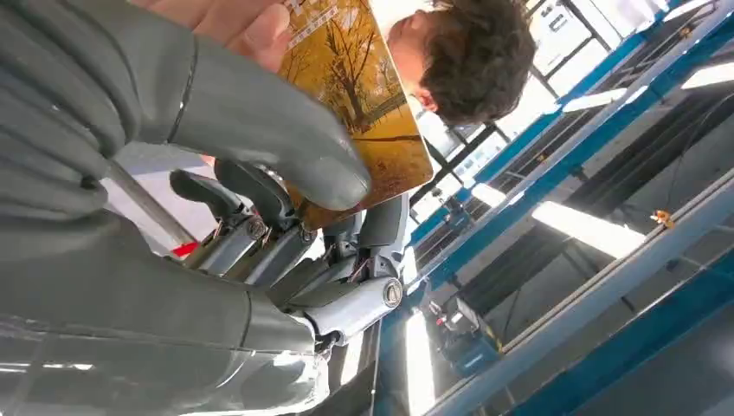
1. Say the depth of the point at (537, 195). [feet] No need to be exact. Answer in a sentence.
I'd say 14 ft.
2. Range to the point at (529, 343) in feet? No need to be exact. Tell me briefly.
Close to 7 ft.
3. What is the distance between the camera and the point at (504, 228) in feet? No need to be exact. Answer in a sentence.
That's 14 ft.
